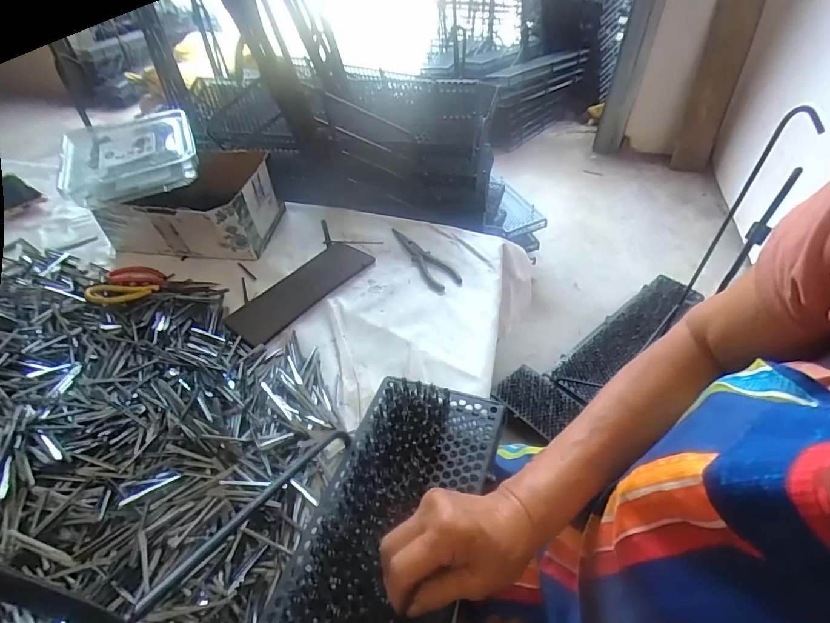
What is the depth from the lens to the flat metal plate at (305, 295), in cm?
74.0
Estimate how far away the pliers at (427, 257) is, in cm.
79.5
